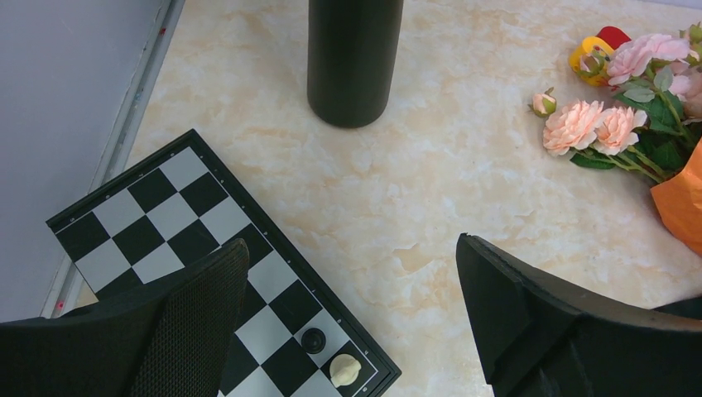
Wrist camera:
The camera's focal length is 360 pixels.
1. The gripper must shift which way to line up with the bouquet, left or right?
right
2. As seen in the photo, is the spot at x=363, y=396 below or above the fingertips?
below
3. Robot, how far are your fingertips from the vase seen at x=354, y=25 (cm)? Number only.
22.6
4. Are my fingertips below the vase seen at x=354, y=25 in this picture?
yes
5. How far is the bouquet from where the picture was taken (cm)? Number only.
41.9
